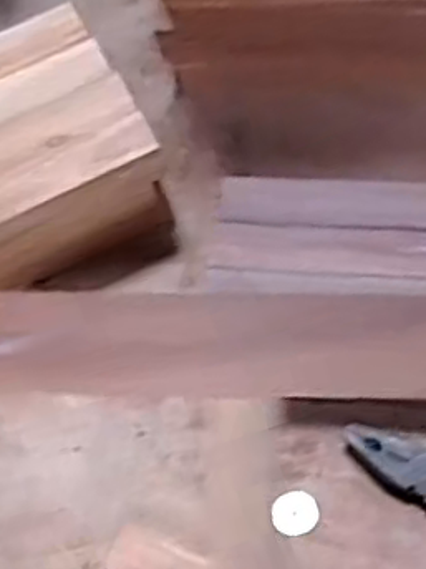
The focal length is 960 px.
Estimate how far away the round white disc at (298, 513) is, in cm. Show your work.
Edge pixels: (270, 513), (320, 513)
Actual size ≈ 3.0 cm
Size in the image = 320 - 270 = 50 px
Distance from the camera = focal length × actual size / size in the image = 960 × 3.0 / 50 = 57.6 cm
